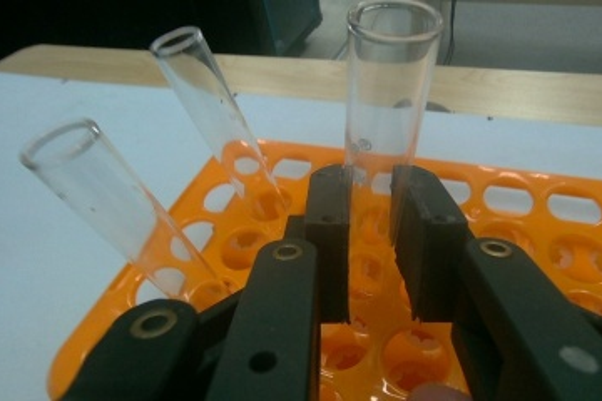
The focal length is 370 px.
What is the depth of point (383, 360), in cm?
10.1
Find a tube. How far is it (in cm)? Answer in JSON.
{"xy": [72, 157], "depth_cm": 7.2}
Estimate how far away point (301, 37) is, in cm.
173.0
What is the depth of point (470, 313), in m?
0.07
